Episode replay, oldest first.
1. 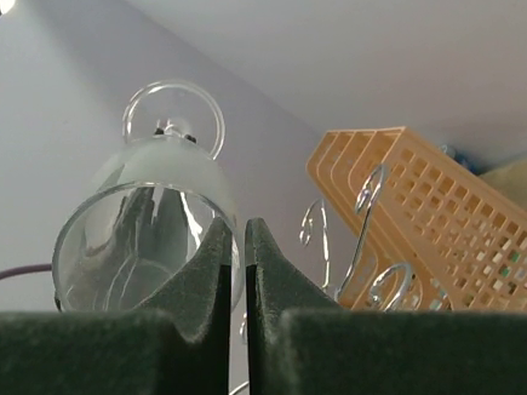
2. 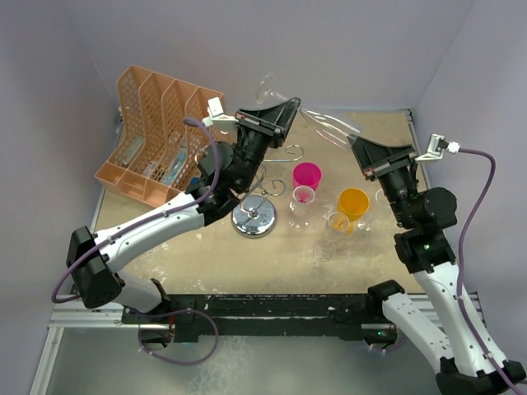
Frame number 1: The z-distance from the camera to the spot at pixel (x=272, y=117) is 1.029 meters.
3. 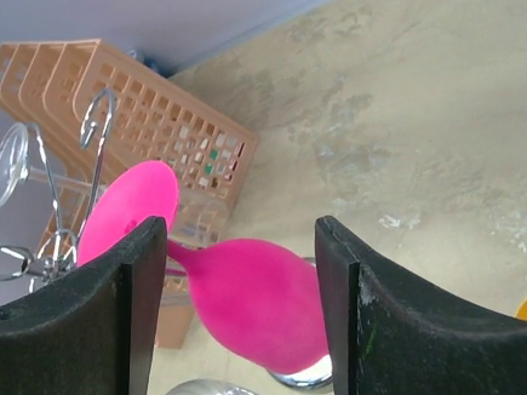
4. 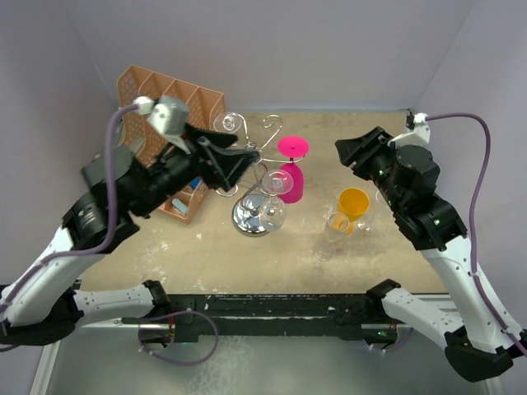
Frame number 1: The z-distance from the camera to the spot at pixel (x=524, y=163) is 0.784 meters.
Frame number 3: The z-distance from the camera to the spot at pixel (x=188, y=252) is 0.279 meters.
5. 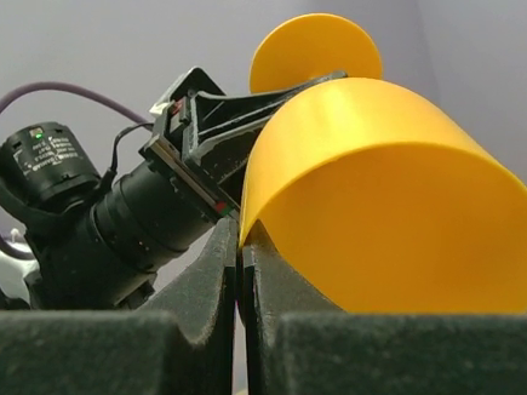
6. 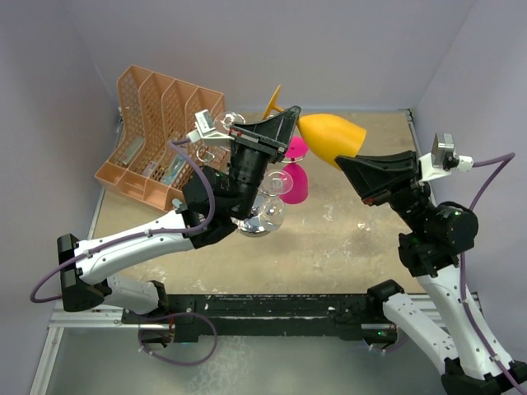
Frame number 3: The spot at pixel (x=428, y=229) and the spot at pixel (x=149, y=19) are 0.565 meters apart.
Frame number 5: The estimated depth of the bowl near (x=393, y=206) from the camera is 0.180 meters.
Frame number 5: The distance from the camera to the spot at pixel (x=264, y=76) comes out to 0.257 meters.
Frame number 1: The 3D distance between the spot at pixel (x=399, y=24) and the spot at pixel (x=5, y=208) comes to 0.732 meters.
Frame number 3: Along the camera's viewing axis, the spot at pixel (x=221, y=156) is 0.642 meters out.
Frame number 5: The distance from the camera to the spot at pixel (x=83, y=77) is 0.808 meters.
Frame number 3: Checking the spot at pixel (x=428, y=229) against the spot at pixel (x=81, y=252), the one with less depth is the spot at pixel (x=81, y=252).
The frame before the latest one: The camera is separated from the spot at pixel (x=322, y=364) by 0.033 meters.
